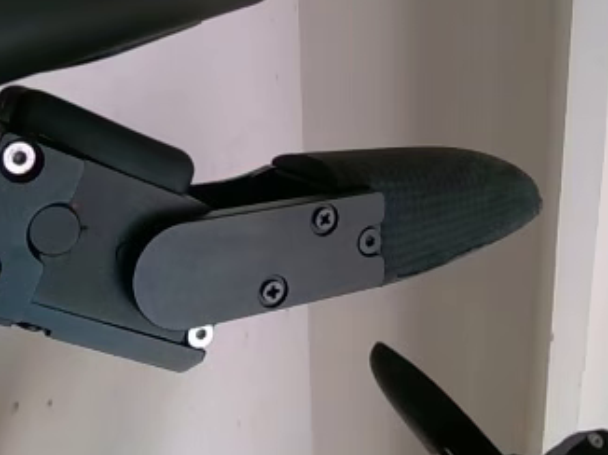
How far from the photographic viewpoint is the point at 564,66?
471 millimetres

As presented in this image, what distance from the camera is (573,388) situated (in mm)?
580

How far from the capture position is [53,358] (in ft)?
1.04

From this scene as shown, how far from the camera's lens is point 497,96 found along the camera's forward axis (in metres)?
0.55

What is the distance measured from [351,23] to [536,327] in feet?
0.90

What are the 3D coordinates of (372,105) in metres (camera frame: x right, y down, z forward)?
(0.054, -0.098, 0.591)

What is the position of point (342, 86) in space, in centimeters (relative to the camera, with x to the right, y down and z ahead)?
(3.0, -11.4, 59.2)

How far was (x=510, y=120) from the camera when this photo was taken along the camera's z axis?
55.6 cm

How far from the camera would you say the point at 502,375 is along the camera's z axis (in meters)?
0.65

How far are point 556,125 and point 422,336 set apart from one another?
0.23 meters

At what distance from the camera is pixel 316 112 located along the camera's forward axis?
60.9cm

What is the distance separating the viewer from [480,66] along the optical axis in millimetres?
549

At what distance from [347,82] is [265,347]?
8.65 inches

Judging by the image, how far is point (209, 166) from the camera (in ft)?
1.47

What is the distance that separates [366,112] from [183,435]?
0.29 m

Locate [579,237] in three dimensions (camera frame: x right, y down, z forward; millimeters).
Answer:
(187, 6, 530)
